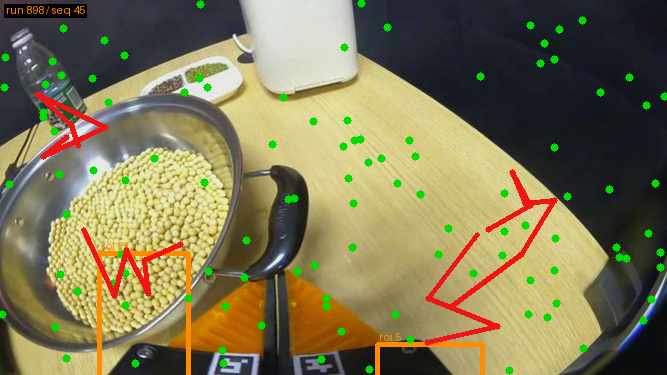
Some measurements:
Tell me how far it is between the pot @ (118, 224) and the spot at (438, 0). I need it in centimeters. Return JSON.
{"answer_cm": 79.3}
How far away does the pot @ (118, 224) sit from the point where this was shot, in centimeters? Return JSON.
{"answer_cm": 19.6}
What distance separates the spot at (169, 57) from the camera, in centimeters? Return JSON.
{"answer_cm": 51.0}
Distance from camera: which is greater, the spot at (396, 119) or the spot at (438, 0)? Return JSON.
{"answer": "spot at (438, 0)"}
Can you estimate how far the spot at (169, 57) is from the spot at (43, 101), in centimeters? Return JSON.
{"answer_cm": 38.7}
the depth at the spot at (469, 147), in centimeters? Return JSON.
{"answer_cm": 25.3}
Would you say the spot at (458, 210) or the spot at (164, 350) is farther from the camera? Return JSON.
{"answer": "spot at (458, 210)"}
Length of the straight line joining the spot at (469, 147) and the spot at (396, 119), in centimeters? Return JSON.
{"answer_cm": 8.2}
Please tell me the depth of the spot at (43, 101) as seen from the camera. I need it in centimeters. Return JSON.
{"answer_cm": 19.5}
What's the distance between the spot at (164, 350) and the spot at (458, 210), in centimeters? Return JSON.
{"answer_cm": 20.9}
